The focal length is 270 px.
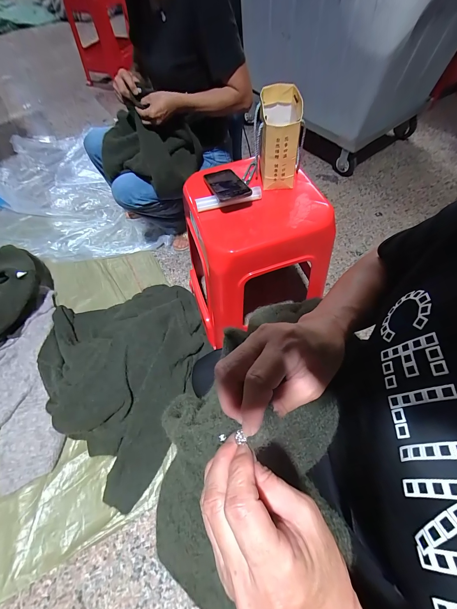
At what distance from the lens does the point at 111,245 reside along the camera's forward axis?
125.7 cm

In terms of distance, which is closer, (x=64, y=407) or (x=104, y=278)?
(x=64, y=407)

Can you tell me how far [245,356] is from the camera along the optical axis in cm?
19.2

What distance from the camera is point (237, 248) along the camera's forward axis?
55.7cm

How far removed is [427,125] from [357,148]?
0.71 metres

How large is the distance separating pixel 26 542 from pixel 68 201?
141.6 centimetres

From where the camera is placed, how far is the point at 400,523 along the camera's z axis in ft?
0.59

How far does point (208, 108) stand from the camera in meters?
0.78

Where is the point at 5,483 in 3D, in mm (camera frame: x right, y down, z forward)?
(-652, 523, 777)

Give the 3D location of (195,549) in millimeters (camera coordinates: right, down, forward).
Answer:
(-40, 295, 320)

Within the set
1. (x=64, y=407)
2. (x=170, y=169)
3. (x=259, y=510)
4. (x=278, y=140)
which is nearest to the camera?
(x=259, y=510)

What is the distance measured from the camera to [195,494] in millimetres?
323

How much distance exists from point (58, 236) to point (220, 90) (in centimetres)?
99.6

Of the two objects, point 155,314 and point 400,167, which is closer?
point 155,314

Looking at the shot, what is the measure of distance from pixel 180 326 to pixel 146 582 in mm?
669

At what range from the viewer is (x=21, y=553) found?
709 millimetres

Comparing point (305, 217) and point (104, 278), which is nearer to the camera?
point (305, 217)

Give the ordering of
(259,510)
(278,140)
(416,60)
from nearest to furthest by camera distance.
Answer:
(259,510) < (278,140) < (416,60)

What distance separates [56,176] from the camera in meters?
1.55

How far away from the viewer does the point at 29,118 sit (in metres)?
2.06

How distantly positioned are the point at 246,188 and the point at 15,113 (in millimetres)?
2472

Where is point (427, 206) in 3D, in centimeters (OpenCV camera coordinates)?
(94.4, -46.3, 126.0)

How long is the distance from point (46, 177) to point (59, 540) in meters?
1.71
